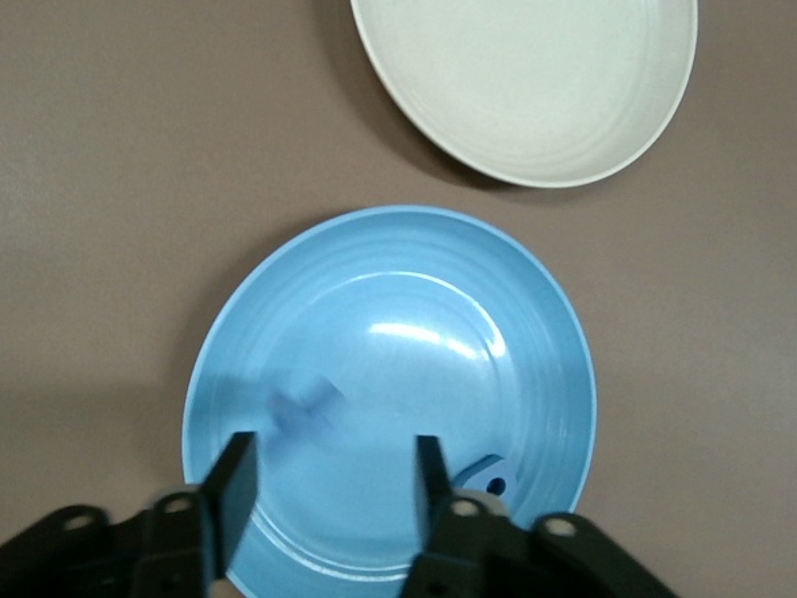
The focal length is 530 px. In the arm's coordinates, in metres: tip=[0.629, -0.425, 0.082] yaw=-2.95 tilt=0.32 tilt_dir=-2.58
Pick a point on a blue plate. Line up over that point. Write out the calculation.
Blue plate: at (401, 321)
Going straight down, the gripper lands at: (294, 419)
Gap right in the picture ~ 0.053 m
Gap up in the picture ~ 0.044 m
Picture right, in the arm's axes = (cos(yaw), sin(yaw)) = (cos(-2.95), sin(-2.95)) = (-0.982, -0.190)
Picture up, in the arm's axes = (-sin(yaw), cos(yaw)) = (0.190, -0.982)
Move = gap right * picture right + gap up * picture up = 0.053 * (-0.982, -0.190) + 0.044 * (0.190, -0.982) = (-0.044, -0.053) m
Goal = tip + move = (0.629, -0.425) + (-0.044, -0.053) = (0.585, -0.478) m
Length of the move = sqrt((-0.044)**2 + (-0.053)**2) = 0.069 m
Lined up to begin with (within 0.02 m)? 0.069 >= 0.02, so no
